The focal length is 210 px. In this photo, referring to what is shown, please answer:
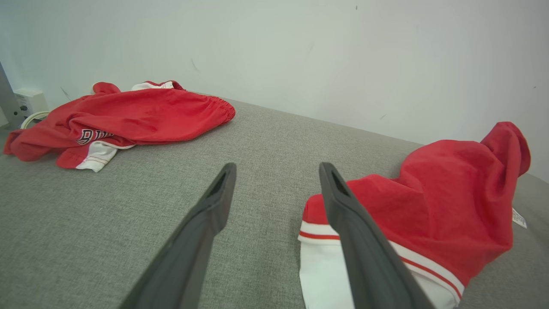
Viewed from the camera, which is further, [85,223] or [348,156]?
[348,156]

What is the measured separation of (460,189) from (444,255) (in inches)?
3.49

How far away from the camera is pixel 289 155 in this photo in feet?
0.937

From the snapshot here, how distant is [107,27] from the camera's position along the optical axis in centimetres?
54.9

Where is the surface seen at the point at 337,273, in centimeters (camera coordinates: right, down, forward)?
(5.0, 9.6, 16.0)

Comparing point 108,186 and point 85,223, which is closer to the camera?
point 85,223

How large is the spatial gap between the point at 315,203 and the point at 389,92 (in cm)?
52.9

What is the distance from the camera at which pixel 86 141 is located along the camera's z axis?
207 mm

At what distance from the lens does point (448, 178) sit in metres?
0.233

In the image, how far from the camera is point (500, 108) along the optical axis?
1.824 feet

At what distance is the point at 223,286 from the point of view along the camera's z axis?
0.495 feet

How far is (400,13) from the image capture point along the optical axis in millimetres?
479

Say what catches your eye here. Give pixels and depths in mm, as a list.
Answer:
- garment (446,192): 222 mm

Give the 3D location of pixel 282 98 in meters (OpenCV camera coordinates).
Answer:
(0.026, -0.142, 0.600)

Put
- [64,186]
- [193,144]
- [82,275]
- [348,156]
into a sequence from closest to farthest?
[82,275] → [64,186] → [193,144] → [348,156]

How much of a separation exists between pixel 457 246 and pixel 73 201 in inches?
13.56

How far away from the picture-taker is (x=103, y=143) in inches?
8.61

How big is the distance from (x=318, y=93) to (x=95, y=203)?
0.534 meters
